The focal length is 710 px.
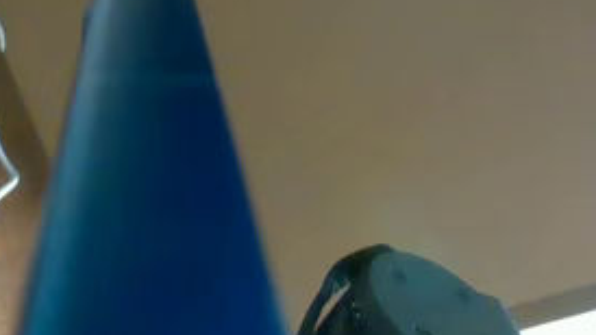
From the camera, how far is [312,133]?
0.894m

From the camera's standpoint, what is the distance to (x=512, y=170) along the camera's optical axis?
897 millimetres

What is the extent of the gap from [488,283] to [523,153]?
162 mm

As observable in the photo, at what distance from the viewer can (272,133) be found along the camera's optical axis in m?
0.896

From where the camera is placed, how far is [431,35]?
0.880m

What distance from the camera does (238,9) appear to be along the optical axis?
879 mm

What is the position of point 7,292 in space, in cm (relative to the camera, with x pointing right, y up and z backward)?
(-29.2, -12.6, -66.9)

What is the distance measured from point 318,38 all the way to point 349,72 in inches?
2.19

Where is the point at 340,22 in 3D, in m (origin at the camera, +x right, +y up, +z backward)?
(0.045, 0.171, -0.879)

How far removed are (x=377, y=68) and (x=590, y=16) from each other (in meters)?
0.233

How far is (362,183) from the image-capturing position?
0.900m

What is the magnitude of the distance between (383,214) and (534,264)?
18.3 cm

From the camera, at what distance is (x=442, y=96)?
888mm

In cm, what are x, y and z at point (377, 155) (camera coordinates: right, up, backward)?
(9.0, 1.4, -89.6)

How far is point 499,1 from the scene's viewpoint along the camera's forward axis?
0.875m

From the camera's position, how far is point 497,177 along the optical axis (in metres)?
0.898
